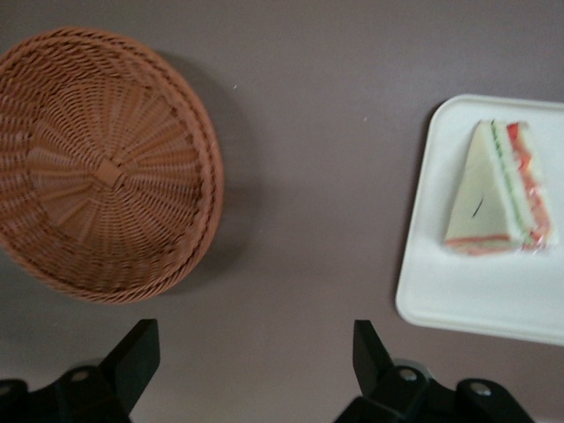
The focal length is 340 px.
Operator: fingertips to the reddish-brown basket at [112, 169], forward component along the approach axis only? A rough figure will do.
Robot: 25 centimetres
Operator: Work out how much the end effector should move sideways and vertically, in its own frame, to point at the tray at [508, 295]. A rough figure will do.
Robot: Right: 28 centimetres, down: 8 centimetres
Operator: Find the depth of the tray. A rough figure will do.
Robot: 41 centimetres
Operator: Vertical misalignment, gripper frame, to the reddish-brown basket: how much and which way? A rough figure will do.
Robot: Up: 7 centimetres
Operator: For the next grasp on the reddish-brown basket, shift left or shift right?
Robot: Left
